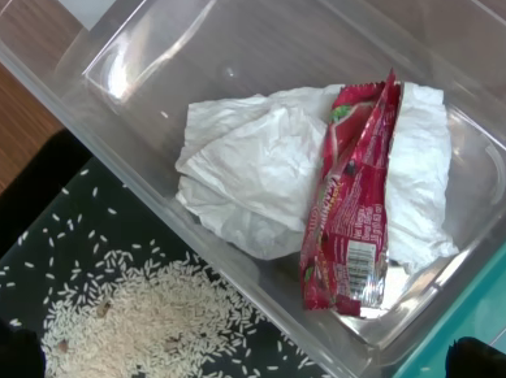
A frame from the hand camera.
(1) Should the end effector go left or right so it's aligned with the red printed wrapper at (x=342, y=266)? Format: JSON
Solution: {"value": "right"}
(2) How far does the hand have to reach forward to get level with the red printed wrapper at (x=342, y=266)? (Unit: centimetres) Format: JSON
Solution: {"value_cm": 12.7}
